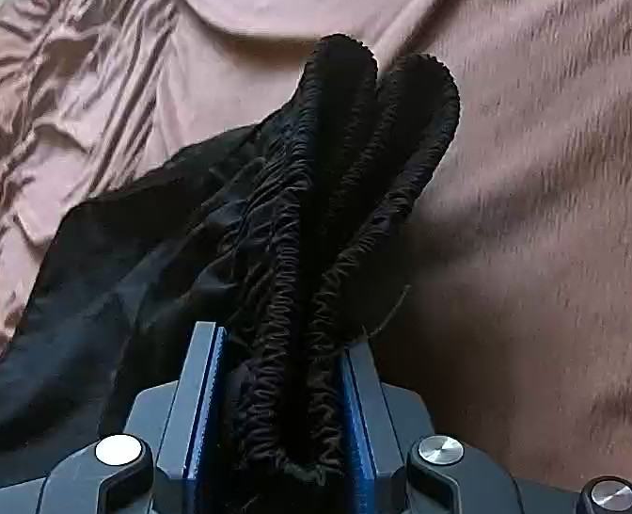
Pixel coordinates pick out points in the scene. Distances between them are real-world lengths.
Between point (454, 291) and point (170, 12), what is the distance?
383 mm

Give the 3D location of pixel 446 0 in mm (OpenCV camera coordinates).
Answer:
(58, -110, 239)

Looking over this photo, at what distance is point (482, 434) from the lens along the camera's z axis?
17.9 centimetres

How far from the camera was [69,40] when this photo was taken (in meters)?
0.670

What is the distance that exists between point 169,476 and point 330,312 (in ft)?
0.161

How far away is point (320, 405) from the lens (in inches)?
3.97

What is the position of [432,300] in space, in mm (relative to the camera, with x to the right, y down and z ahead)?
(41, 16, 208)

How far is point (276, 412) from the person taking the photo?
0.102m

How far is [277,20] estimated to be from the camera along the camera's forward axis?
0.334 meters

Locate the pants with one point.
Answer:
(113,274)

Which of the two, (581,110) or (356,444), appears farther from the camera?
(581,110)

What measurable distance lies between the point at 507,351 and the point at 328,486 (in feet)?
0.345

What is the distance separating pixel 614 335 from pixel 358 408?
0.099 m

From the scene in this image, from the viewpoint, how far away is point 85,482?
7.2 cm

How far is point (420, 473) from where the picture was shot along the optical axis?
0.078 meters

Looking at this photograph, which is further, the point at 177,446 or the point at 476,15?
the point at 476,15

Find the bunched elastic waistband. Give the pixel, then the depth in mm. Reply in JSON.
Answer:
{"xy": [339, 200], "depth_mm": 128}

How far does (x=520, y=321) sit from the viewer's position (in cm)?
18.0
